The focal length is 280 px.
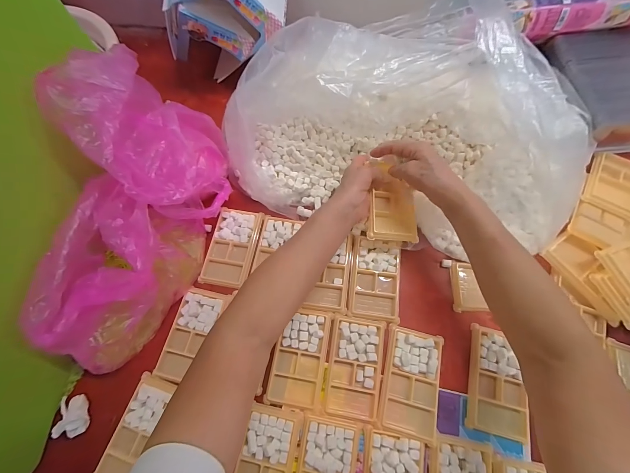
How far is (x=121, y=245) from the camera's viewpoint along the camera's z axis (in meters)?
0.371

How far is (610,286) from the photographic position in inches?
15.50

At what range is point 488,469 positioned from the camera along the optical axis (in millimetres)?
360

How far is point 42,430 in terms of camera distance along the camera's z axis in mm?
372

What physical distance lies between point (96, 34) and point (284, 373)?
707 mm

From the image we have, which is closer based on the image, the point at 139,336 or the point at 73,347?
the point at 73,347

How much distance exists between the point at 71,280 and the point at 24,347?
3.40 inches

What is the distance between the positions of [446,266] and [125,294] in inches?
19.02

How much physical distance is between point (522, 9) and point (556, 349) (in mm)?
581

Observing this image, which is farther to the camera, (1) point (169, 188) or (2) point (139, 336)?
(2) point (139, 336)

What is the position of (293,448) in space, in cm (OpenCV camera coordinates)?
(-2.9, 28.6, 37.4)

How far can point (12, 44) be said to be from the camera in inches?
10.79

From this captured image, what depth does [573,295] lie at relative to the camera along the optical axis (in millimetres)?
436

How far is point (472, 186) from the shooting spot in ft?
1.543

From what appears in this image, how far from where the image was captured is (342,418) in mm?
385

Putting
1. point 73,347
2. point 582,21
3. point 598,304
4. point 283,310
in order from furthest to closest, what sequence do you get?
point 582,21 → point 598,304 → point 73,347 → point 283,310

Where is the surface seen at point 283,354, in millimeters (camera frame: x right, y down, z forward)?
(-47, 176, 414)

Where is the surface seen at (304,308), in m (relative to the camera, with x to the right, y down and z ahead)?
(-0.017, 0.114, 0.438)

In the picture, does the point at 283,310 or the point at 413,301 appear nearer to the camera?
the point at 283,310

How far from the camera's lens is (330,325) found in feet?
1.414

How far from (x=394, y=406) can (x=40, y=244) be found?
0.499m

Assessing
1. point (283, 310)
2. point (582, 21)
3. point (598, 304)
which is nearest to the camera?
point (283, 310)

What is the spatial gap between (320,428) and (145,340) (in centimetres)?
29.3
